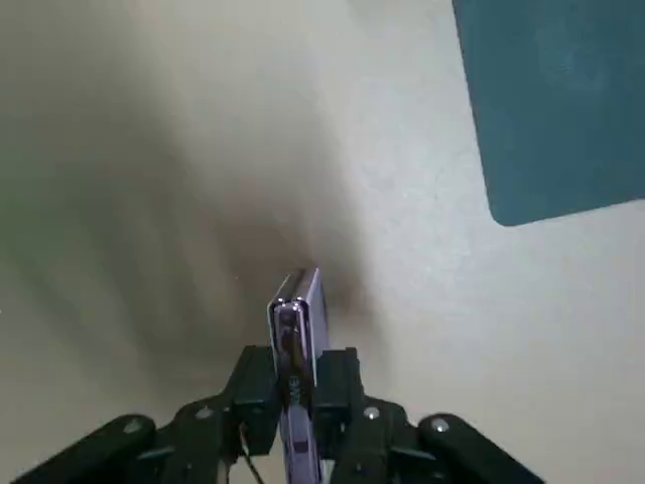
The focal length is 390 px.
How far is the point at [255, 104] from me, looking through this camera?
21.8cm
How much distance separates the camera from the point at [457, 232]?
21.9cm
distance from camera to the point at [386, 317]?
22.7cm
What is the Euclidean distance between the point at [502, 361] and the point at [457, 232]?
8.1cm
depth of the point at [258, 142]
22.1cm
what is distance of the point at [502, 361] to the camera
22.6cm
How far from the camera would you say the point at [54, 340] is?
24.2cm
